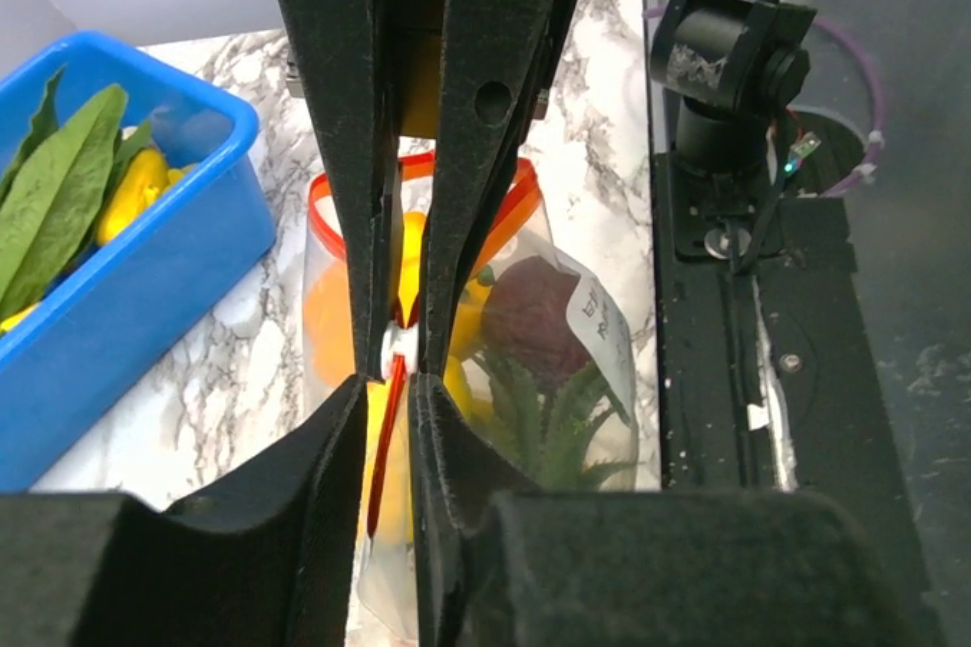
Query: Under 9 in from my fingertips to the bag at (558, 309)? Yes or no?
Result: yes
